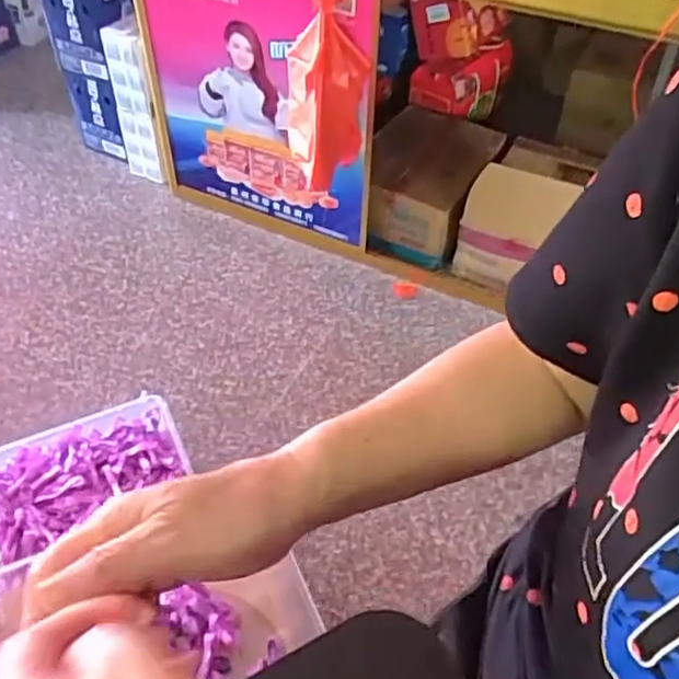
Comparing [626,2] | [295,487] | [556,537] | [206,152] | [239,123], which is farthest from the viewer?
[206,152]

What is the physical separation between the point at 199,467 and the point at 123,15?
1183mm

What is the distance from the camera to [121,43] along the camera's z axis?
170.0cm

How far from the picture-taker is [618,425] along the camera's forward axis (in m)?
0.328

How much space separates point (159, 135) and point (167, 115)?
99mm

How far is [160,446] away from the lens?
44.67 inches

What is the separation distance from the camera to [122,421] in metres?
1.162

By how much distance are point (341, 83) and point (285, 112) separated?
23.6 centimetres

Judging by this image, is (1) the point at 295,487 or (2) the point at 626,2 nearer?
(1) the point at 295,487

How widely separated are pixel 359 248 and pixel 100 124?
0.975 metres

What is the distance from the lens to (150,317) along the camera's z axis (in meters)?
1.547

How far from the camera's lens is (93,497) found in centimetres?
104.6

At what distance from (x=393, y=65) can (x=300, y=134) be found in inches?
29.50

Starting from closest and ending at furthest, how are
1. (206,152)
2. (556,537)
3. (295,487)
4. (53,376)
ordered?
(295,487) → (556,537) → (53,376) → (206,152)

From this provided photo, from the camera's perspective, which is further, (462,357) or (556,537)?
(462,357)

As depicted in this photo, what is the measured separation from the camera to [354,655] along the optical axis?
31.6 centimetres

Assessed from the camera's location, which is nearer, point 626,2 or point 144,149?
point 626,2

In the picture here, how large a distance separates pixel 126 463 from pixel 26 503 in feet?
0.502

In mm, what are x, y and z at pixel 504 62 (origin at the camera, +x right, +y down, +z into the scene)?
(501, -841, 2004)

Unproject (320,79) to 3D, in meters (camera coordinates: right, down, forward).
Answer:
(-0.035, -0.472, 1.196)

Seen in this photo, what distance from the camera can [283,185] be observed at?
160.4 centimetres

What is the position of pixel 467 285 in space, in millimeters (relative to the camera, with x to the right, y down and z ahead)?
(301, -130, 1596)

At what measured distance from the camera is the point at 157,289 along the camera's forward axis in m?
1.607
